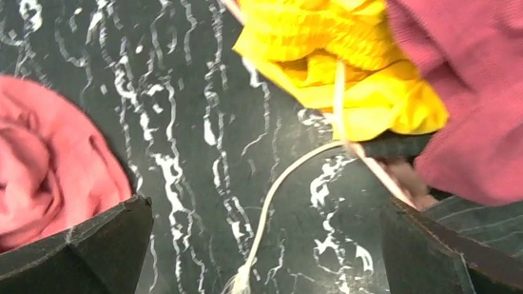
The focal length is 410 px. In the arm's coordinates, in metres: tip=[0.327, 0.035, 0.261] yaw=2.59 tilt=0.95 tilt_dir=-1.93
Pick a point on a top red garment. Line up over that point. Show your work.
Top red garment: at (21, 176)
Spot straight below the gripper: (339, 186)
Offset right in the image ≈ -0.314 m
Offset up in the image ≈ 0.011 m
Image right, in the arm's axes = (cos(yaw), sin(yaw)) = (cos(2.59), sin(2.59)) = (-0.852, 0.524)
Image up, in the arm's axes = (-sin(yaw), cos(yaw)) = (-0.524, -0.852)
Move = offset right × image right + offset up × image up = -0.314 × (-0.852, 0.524) + 0.011 × (-0.524, -0.852) = (0.262, -0.174) m
New position = tip + move = (0.327, 0.035) + (0.262, -0.174) = (0.589, -0.139) m
Distance to move = √(0.262² + (-0.174)²) = 0.315 m
Lined up already (within 0.02 m)? 0.315 ≥ 0.02, so no
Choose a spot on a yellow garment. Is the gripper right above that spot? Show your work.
Yellow garment: at (315, 21)
Spot straight below the gripper: (339, 186)
Offset right in the image ≈ 0.003 m
Offset up in the image ≈ 0.104 m
Image right, in the arm's axes = (cos(yaw), sin(yaw)) = (cos(2.59), sin(2.59)) = (-0.852, 0.524)
Image up, in the arm's axes = (-sin(yaw), cos(yaw)) = (-0.524, -0.852)
Move = offset right × image right + offset up × image up = 0.003 × (-0.852, 0.524) + 0.104 × (-0.524, -0.852) = (-0.057, -0.087) m
New position = tip + move = (0.327, 0.035) + (-0.057, -0.087) = (0.270, -0.052) m
Distance to move = √((-0.057)² + (-0.087)²) = 0.104 m
Lined up (within 0.02 m)? 0.104 ≥ 0.02, so no
